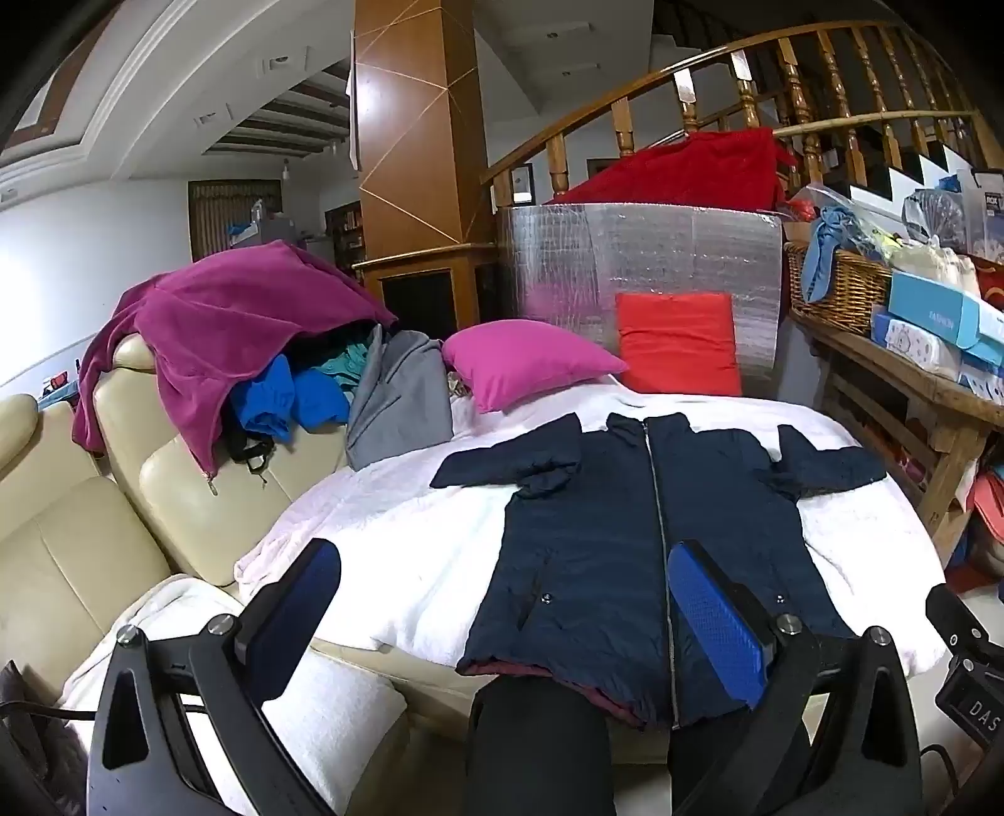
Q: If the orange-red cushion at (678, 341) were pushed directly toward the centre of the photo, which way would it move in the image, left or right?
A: left
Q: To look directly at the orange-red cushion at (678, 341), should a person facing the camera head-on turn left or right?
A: left
